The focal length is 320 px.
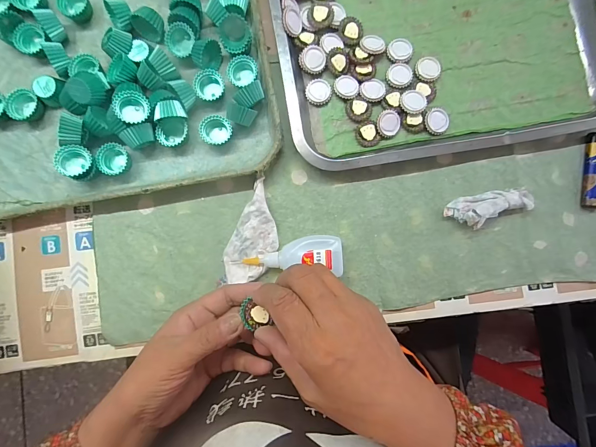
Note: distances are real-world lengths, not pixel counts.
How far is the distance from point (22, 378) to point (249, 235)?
48.70 inches

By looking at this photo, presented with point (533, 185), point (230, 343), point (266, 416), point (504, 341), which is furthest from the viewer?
point (504, 341)

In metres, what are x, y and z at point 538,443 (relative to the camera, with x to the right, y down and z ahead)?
(0.828, 0.755, 1.100)

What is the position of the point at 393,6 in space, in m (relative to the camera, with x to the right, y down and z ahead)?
(0.108, -0.244, 0.360)

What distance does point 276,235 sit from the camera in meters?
0.340

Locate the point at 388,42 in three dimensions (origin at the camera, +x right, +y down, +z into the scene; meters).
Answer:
(0.100, -0.199, 0.353)

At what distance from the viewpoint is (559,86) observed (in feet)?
1.154

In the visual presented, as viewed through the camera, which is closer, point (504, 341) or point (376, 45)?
point (376, 45)

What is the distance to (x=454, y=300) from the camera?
34.5 cm

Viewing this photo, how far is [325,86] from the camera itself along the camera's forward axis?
13.60 inches

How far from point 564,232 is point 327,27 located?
1.118 feet

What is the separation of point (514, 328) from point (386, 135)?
1.108 meters

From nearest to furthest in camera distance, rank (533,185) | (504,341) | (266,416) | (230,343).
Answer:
(266,416), (230,343), (533,185), (504,341)

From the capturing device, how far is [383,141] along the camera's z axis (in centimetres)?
34.8

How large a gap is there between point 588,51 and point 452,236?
0.247m

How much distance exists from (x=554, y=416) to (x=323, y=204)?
0.613m

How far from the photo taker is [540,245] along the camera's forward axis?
345mm

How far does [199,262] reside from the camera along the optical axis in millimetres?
342

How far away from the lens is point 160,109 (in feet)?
1.062

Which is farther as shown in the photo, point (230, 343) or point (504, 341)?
point (504, 341)

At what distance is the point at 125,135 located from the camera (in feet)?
1.051

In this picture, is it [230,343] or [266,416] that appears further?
[230,343]

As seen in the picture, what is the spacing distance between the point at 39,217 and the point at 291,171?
275 millimetres
